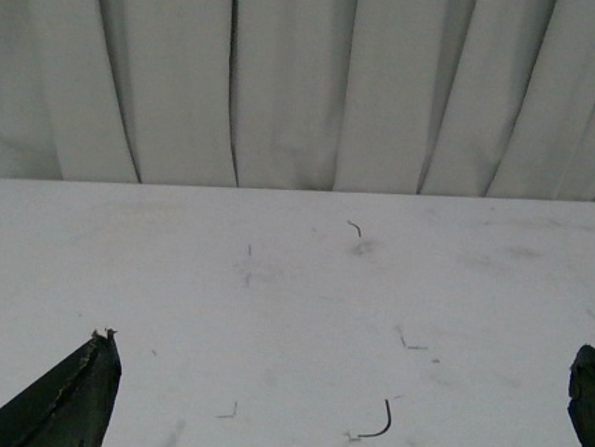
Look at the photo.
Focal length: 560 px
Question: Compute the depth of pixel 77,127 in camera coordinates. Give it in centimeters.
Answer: 64.0

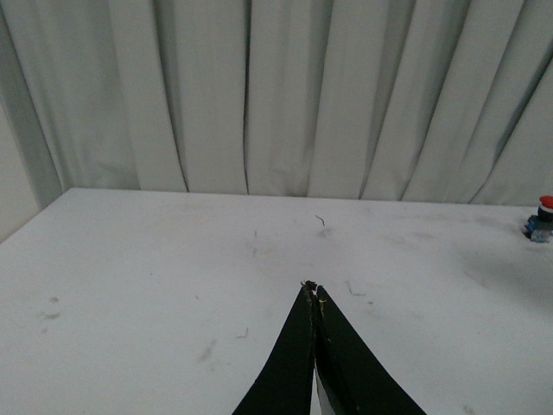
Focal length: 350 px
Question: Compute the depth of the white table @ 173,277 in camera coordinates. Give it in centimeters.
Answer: 44.9

